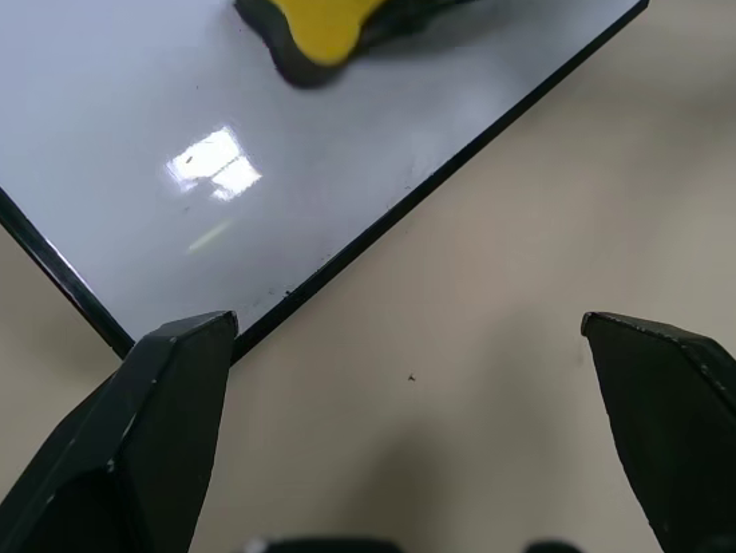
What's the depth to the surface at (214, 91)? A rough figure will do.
14cm

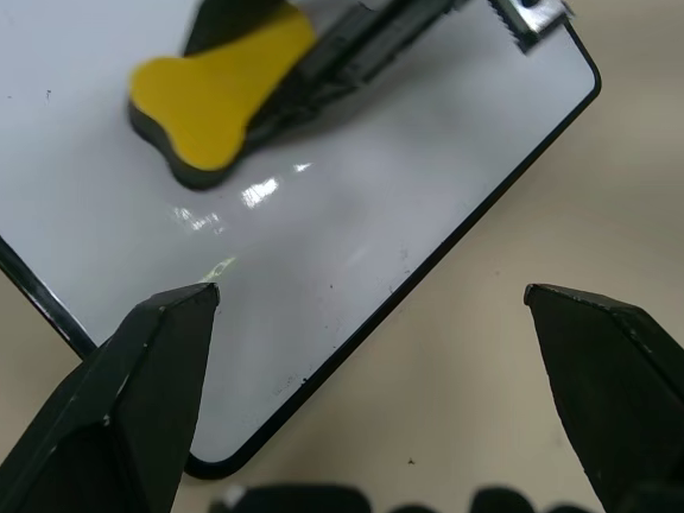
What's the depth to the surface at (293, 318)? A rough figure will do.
15cm

